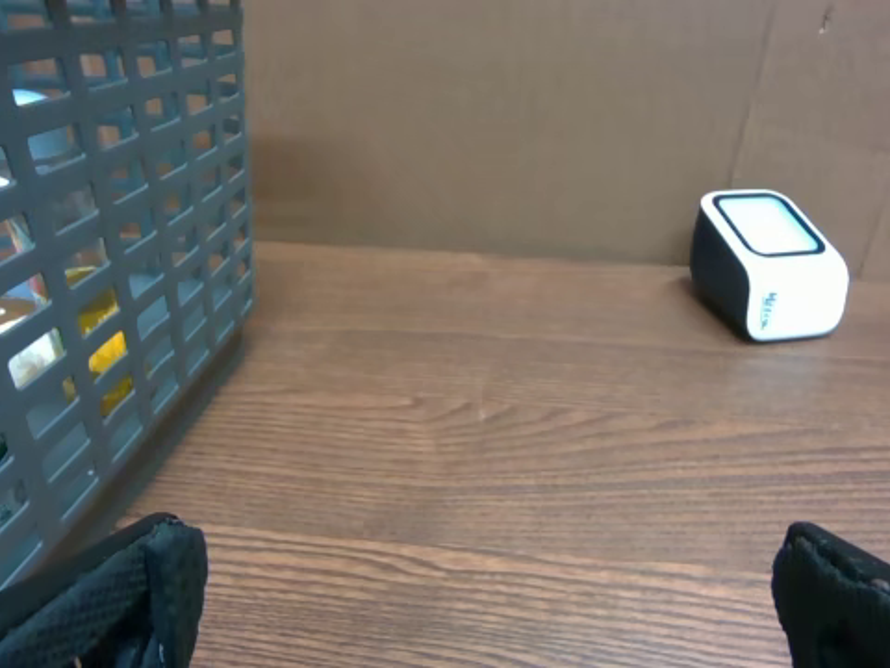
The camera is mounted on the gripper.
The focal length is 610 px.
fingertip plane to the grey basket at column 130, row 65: 20.1 cm
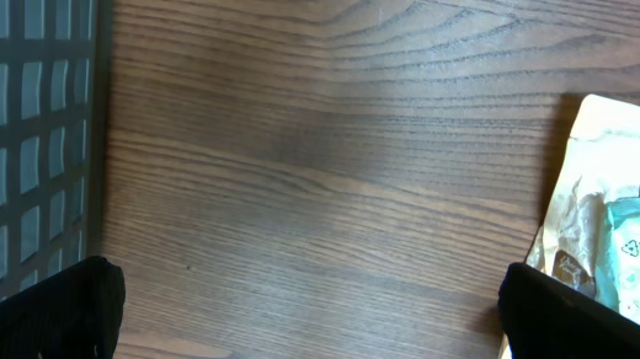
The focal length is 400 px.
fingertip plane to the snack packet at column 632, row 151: 14.3 cm
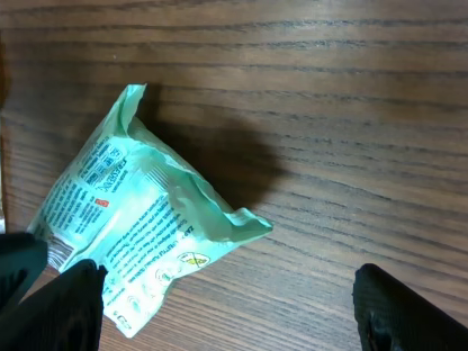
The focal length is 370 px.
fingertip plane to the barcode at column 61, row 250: 6.7 cm
